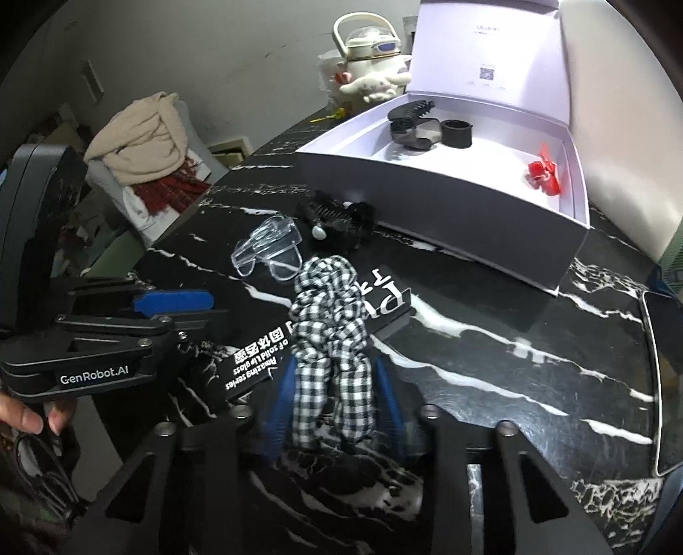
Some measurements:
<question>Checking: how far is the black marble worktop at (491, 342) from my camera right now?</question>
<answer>128 millimetres.</answer>
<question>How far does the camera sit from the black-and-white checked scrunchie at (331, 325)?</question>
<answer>122 millimetres.</answer>
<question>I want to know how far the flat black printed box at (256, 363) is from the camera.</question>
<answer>134 millimetres.</answer>
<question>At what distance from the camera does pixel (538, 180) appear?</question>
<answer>187 millimetres.</answer>
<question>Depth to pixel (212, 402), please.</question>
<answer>143 millimetres.</answer>
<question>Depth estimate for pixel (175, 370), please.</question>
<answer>162 millimetres.</answer>
